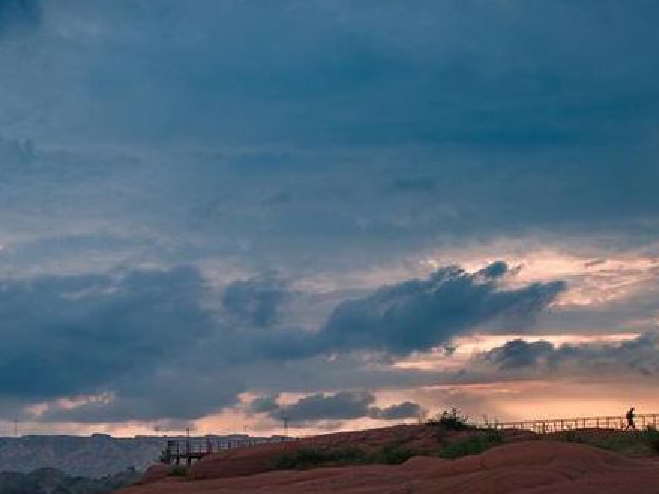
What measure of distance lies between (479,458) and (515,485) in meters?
3.27

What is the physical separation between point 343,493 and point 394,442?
92.7 feet

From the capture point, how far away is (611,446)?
92.4ft

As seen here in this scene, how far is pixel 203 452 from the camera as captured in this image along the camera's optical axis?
61120mm

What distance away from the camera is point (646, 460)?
21.5 metres

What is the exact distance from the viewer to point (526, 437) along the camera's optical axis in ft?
140

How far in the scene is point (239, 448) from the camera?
2037 inches

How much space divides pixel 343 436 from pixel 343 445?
5.93 m

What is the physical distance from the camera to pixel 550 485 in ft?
44.5

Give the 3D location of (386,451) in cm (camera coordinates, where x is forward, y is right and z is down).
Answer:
(3716, 179, 660)

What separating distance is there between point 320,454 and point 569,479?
2587 cm

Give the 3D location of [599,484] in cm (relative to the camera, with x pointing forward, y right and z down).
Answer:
(1325, 301, 268)

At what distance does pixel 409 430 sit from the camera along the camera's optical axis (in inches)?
1864

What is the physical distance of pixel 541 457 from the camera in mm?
16610

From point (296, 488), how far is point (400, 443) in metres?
24.6

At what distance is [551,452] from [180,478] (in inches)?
982

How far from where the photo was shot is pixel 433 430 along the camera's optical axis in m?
45.0

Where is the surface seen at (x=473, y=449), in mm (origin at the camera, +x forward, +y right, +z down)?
(31264, 3825, 5465)
